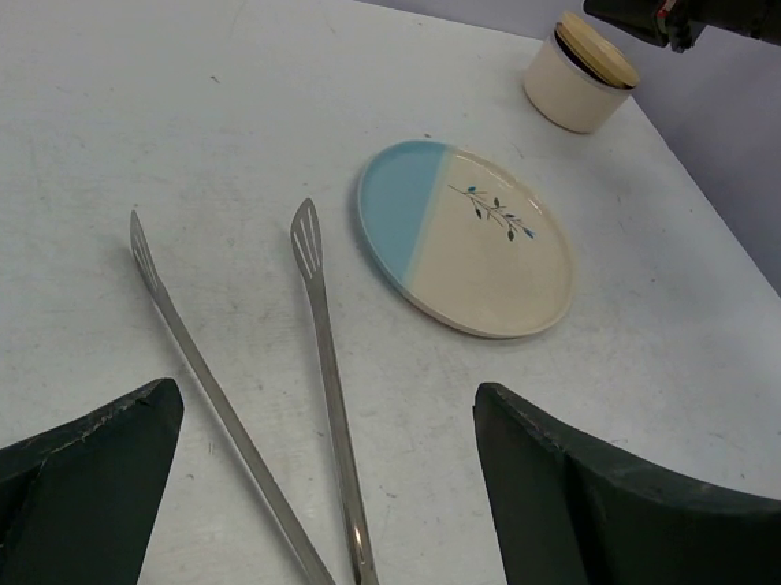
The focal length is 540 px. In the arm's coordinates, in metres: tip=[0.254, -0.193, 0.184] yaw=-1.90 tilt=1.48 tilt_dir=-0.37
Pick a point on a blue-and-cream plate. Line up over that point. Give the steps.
Blue-and-cream plate: at (461, 238)
Where the gripper would land: (218, 534)
Error right in the image ≈ 0.168 m
Error up in the image ≈ 0.253 m
Image right, in the arm's axes = (cos(yaw), sin(yaw)) = (cos(-1.90), sin(-1.90)) = (-0.323, -0.946)
Image up, in the arm's axes = (-sin(yaw), cos(yaw)) = (0.946, -0.323)
Move = error right × image right + error up × image up = 0.168 × (-0.323, -0.946) + 0.253 × (0.946, -0.323) = (0.185, -0.241) m
Target = tip + move = (0.254, -0.193) + (0.185, -0.241) = (0.439, -0.434) m
Distance to move = √(0.185² + (-0.241)²) = 0.304 m
Lined up already (within 0.02 m)? 0.304 ≥ 0.02, so no
